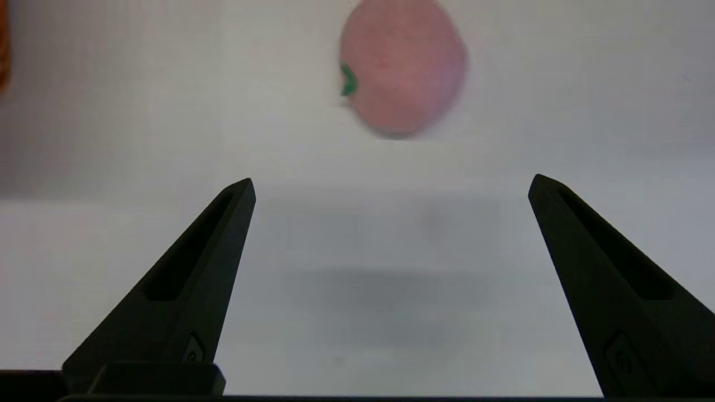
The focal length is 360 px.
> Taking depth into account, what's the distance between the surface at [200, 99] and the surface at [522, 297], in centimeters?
Best guess: 24.4 cm.
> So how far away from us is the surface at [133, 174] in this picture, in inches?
About 8.5 in.
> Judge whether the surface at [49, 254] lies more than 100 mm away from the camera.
Yes.
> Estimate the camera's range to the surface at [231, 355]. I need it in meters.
Its depth is about 0.230 m.
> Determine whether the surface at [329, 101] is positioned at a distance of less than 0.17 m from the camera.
No.
